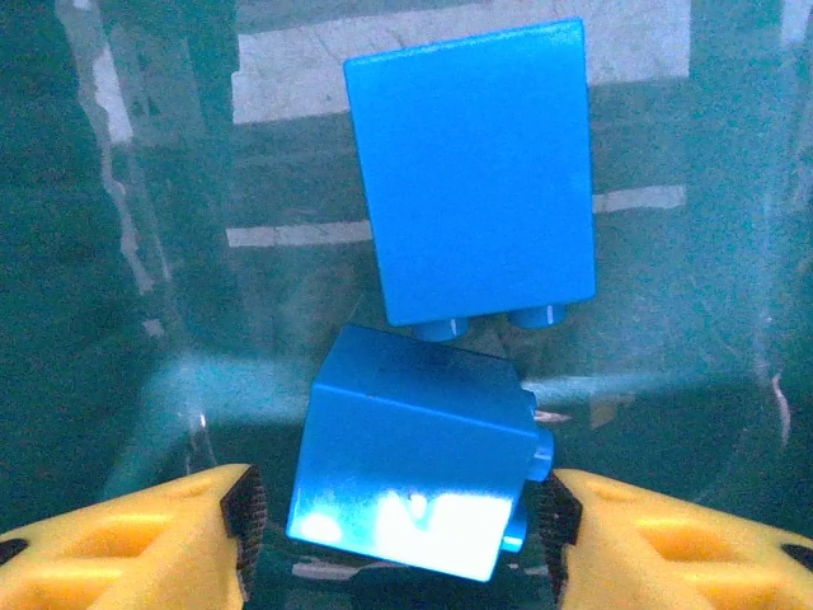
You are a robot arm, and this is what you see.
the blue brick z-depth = 8 centimetres
